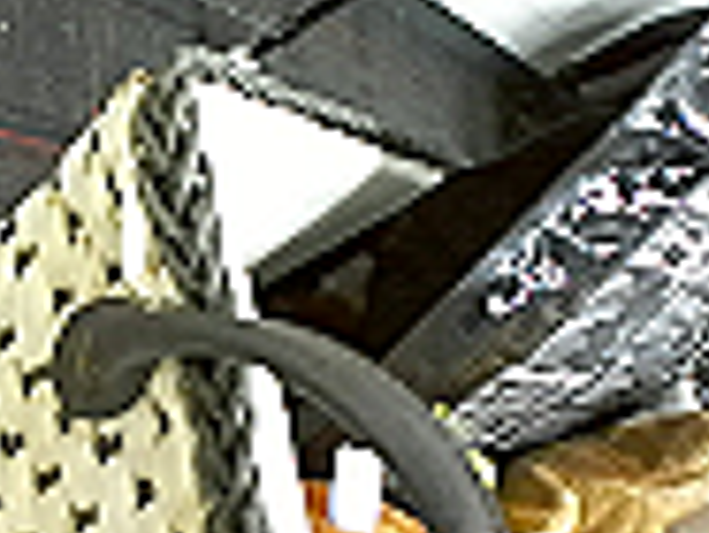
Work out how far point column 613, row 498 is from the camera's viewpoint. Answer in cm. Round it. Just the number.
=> 34
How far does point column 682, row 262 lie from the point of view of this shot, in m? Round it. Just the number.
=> 0.30
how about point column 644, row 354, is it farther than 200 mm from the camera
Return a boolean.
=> true
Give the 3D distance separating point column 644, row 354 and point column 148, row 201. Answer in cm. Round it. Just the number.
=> 27
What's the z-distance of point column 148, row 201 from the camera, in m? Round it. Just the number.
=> 0.18
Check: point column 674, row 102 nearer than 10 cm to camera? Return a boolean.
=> false
